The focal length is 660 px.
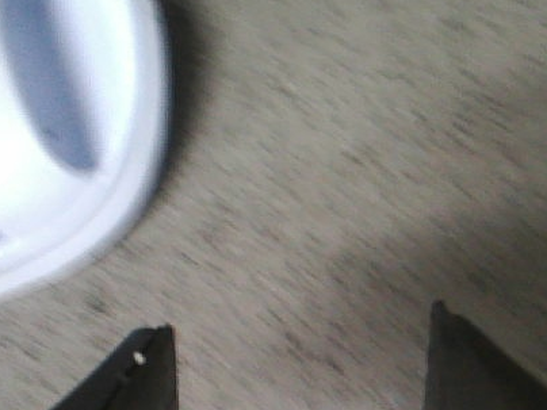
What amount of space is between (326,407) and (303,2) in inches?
5.47

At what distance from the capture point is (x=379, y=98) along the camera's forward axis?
0.222 metres

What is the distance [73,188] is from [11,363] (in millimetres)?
78

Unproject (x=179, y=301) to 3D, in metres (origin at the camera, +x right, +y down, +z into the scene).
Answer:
(-0.033, 0.033, 0.233)

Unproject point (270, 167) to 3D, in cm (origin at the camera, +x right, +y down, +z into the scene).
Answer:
(-0.1, -1.3, 23.0)

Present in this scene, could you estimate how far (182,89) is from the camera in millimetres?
247

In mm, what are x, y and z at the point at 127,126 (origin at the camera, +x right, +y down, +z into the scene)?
(-49, -26, 223)

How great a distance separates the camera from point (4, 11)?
224mm

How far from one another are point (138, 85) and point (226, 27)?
4.5 cm

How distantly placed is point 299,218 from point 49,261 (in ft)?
0.284

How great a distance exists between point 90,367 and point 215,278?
0.185 ft

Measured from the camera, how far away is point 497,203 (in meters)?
0.203

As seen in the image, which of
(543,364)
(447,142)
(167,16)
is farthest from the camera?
(167,16)

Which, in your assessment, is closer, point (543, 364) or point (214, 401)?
point (543, 364)

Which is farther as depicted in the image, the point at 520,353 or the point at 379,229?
the point at 379,229

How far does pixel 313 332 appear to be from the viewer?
0.215 meters

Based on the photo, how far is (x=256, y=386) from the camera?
218mm

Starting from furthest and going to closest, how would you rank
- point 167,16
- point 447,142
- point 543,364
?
point 167,16
point 447,142
point 543,364

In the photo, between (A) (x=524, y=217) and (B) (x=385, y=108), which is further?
(B) (x=385, y=108)

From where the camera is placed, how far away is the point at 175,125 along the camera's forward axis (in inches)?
9.68

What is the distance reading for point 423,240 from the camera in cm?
20.9

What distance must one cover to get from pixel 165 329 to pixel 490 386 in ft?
0.174

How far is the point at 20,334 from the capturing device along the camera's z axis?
25.2cm
